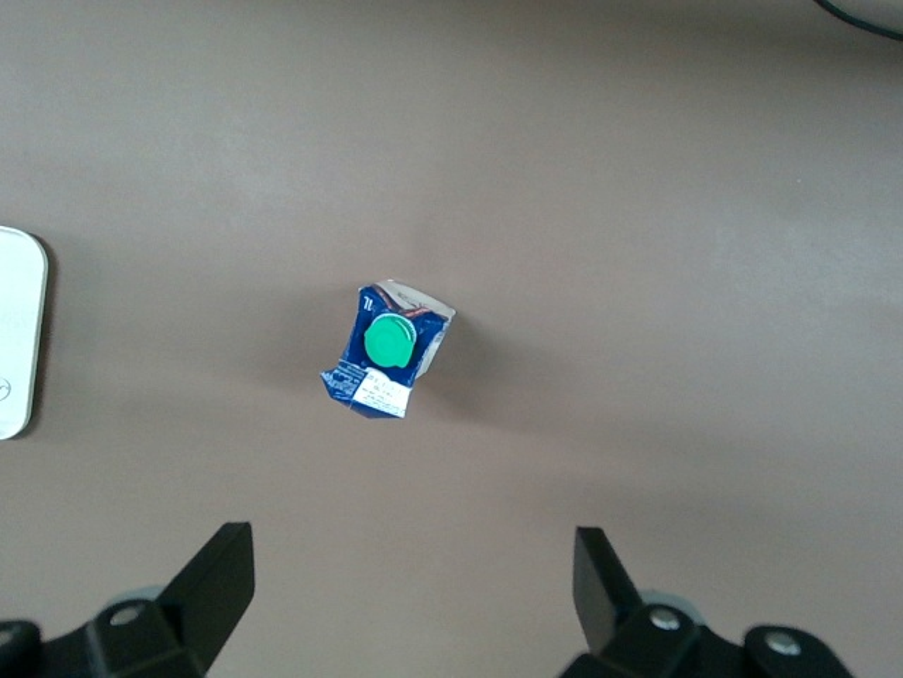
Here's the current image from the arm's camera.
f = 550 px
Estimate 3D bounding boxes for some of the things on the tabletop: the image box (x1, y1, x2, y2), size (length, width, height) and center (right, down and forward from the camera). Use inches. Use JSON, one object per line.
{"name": "blue carton", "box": [320, 280, 456, 418], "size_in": [3.2, 2.5, 8.1], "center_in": [-1.6, 0.0, 17.6]}

